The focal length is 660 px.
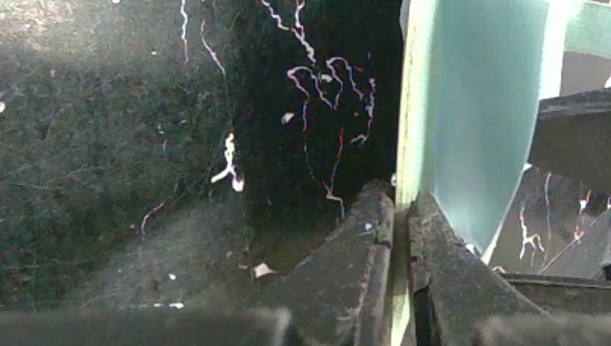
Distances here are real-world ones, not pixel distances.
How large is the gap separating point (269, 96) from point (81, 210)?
0.164 ft

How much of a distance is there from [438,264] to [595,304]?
0.060 metres

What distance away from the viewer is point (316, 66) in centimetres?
17.2

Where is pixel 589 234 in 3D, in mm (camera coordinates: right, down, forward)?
(156, 34, 345)

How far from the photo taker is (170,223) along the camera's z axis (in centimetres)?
15.9

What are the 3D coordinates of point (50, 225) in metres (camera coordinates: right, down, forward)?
(-0.050, 0.010, 0.140)

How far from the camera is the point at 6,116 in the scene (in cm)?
12.7

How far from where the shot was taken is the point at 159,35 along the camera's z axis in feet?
0.462

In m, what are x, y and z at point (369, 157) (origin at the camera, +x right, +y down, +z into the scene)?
(0.020, -0.005, 0.198)

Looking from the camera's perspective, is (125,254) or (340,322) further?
(125,254)

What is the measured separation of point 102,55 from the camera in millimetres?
134

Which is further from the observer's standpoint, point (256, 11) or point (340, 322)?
point (256, 11)

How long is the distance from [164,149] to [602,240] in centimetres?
29.7

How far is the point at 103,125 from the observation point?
140mm

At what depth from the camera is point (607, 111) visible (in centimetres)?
16.7

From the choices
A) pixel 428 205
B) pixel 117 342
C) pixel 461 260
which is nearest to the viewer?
pixel 117 342

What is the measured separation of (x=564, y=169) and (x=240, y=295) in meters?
0.101

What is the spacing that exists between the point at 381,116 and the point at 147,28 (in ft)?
0.267

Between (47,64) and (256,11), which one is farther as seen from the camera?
(256,11)

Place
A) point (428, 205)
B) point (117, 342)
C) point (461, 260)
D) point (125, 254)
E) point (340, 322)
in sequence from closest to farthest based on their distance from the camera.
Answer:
point (117, 342) → point (340, 322) → point (461, 260) → point (428, 205) → point (125, 254)

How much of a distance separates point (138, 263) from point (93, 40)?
0.052 metres

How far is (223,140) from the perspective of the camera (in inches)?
6.33

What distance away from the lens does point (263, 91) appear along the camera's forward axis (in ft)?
0.537
